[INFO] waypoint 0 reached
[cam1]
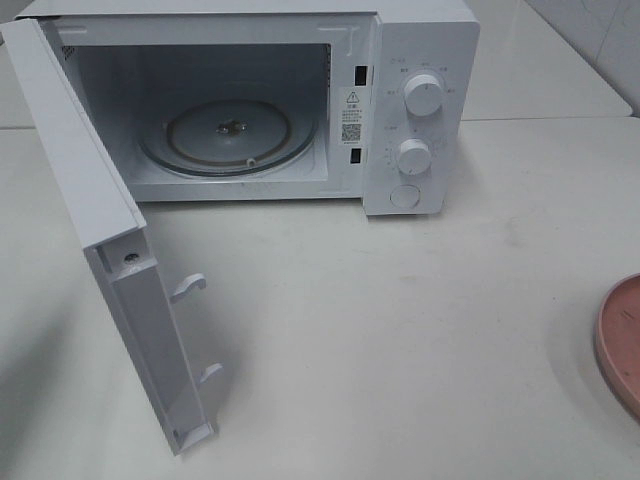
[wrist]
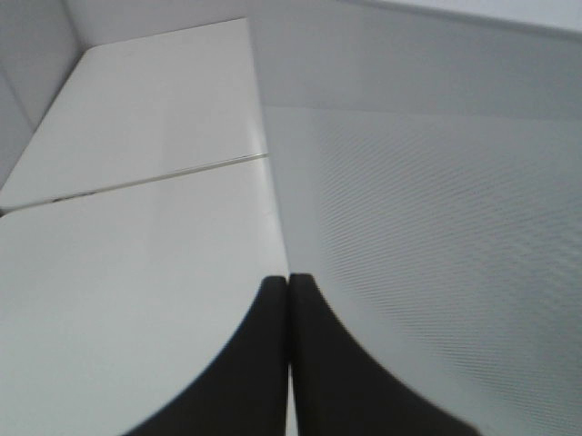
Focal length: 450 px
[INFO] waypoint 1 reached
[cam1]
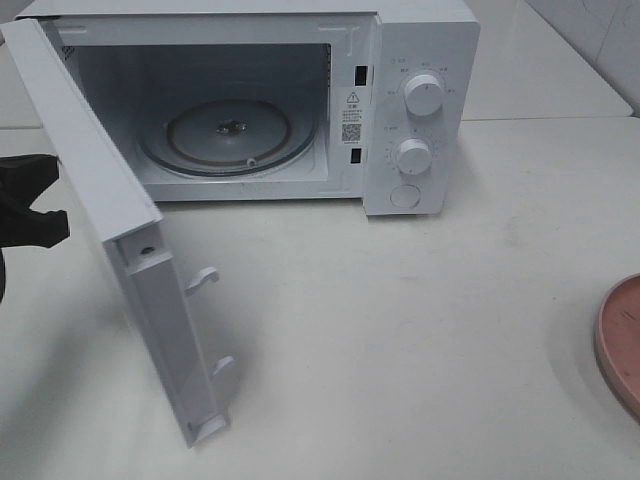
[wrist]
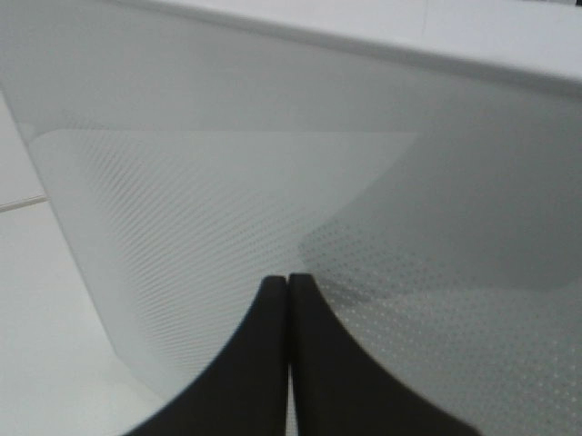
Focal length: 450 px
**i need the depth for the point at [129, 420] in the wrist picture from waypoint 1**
0.293 meters

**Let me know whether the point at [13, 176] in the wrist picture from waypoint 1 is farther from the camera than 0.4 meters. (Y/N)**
Y

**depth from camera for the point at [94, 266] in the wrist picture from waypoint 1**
0.237 meters

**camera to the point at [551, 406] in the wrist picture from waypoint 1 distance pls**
0.105 meters

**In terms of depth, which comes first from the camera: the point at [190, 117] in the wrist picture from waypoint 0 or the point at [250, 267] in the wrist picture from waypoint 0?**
the point at [250, 267] in the wrist picture from waypoint 0

